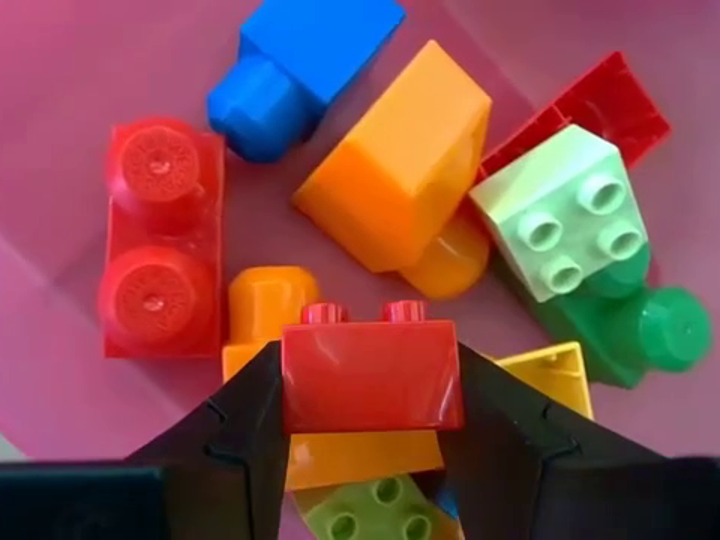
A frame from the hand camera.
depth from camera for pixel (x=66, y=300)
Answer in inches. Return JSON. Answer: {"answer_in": 5.5}
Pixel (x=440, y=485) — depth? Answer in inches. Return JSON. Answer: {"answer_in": 5.5}
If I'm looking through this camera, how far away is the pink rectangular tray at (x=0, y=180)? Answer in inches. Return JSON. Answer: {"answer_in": 5.3}
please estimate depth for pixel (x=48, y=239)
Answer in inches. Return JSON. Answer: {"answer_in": 5.5}
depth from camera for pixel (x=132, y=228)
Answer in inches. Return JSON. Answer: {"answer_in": 4.6}
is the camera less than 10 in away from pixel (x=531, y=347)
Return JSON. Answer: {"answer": true}
